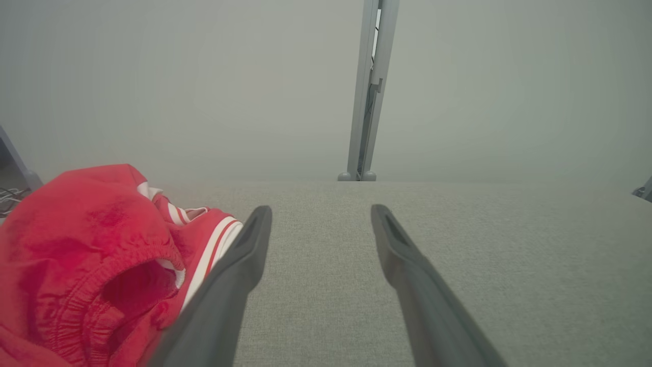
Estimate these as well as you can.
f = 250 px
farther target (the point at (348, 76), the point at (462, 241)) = the point at (348, 76)
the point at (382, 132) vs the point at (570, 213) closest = the point at (570, 213)
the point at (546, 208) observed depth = 414 millimeters
